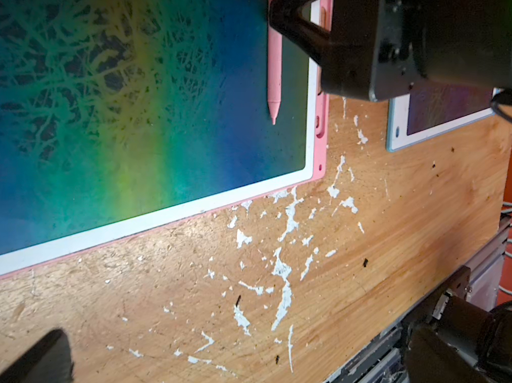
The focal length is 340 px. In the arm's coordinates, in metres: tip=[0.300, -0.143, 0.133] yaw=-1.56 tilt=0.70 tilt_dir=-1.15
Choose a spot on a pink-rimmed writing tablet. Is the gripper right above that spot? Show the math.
Pink-rimmed writing tablet: pixel (13, 71)
Going straight down, the gripper lands at: (110, 221)
Gap right in the image ≈ -0.035 m
Gap up in the image ≈ 0.072 m
Image right, in the arm's axes = (cos(yaw), sin(yaw)) = (cos(-1.56), sin(-1.56)) = (0.011, -1.000)
Image up, in the arm's axes = (-sin(yaw), cos(yaw)) = (1.000, 0.011)
Move = gap right · image right + gap up · image up = -0.035 · (0.011, -1.000) + 0.072 · (1.000, 0.011) = (0.072, 0.036) m
Goal = tip + move = (0.300, -0.143) + (0.072, 0.036) = (0.372, -0.107) m
Length of the move = √(0.072² + 0.036²) = 0.080 m
Lined up (within 0.02 m)? 0.080 ≥ 0.02, so no
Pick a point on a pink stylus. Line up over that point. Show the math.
Pink stylus: pixel (275, 63)
Going straight down, the gripper lands at: (110, 221)
Gap right in the image ≈ 0.116 m
Gap up in the image ≈ 0.078 m
Image right, in the arm's axes = (cos(yaw), sin(yaw)) = (cos(-1.56), sin(-1.56)) = (0.011, -1.000)
Image up, in the arm's axes = (-sin(yaw), cos(yaw)) = (1.000, 0.011)
Move = gap right · image right + gap up · image up = 0.116 · (0.011, -1.000) + 0.078 · (1.000, 0.011) = (0.079, -0.115) m
Goal = tip + move = (0.300, -0.143) + (0.079, -0.115) = (0.379, -0.258) m
Length of the move = √(0.079² + (-0.115)²) = 0.140 m
Lined up before moving (within 0.02 m)? 0.140 ≥ 0.02, so no
